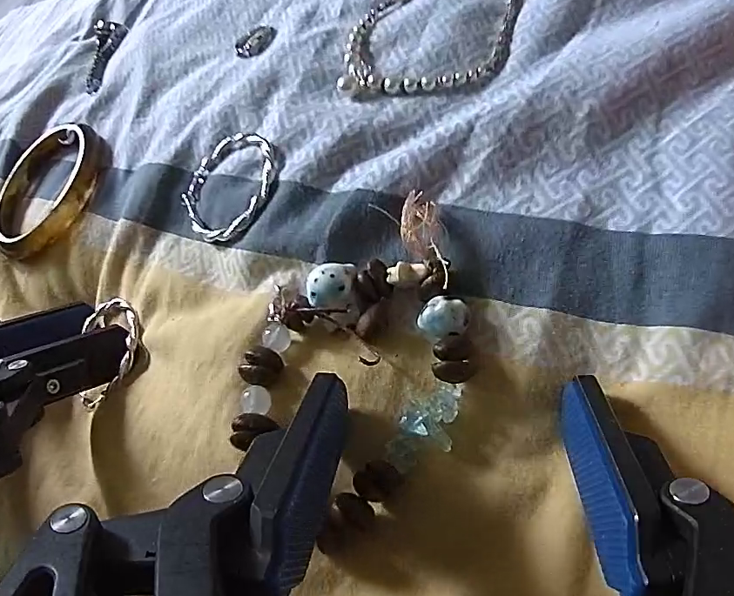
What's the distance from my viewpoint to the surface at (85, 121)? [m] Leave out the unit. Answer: 0.245
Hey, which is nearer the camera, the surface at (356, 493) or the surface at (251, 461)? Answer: surface at (251, 461)
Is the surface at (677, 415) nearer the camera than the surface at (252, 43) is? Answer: yes
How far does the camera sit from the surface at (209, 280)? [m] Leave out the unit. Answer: 0.162
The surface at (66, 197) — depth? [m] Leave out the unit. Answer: 0.214
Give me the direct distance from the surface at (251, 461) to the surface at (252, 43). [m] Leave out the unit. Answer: 0.188
